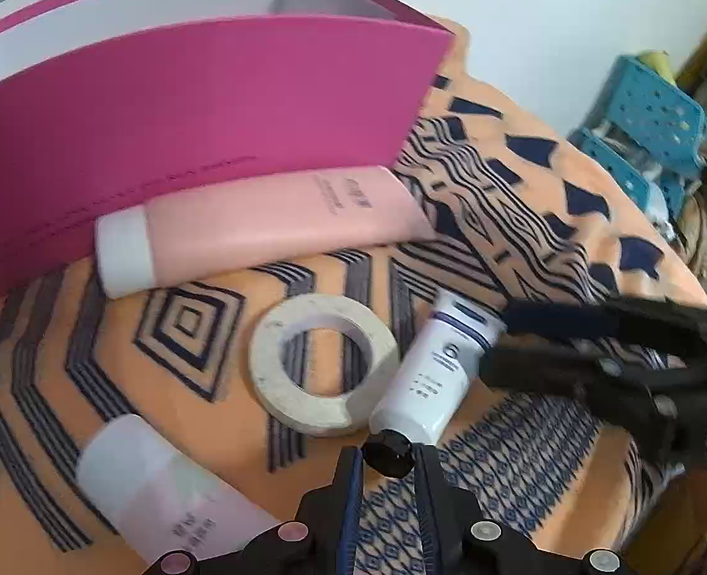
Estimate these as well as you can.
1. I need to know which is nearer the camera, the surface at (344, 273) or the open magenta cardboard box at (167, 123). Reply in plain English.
Of the surface at (344, 273) and the open magenta cardboard box at (167, 123), the camera is closer to the open magenta cardboard box at (167, 123).
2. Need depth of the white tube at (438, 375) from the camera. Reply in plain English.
The white tube at (438, 375) has a depth from the camera of 13.9 cm.
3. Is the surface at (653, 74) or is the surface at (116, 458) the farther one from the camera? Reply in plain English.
Ranking the surface at (653, 74) and the surface at (116, 458) by depth, the farther comes out as the surface at (653, 74).
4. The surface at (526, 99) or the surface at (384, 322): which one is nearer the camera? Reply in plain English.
Looking at the surface at (526, 99) and the surface at (384, 322), what sits nearer the lens is the surface at (384, 322).
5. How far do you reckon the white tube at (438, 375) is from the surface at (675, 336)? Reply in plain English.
The direct distance between the white tube at (438, 375) and the surface at (675, 336) works out to 11.1 cm.
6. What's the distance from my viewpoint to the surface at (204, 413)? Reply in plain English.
The camera depth at the surface at (204, 413) is 12.9 cm.
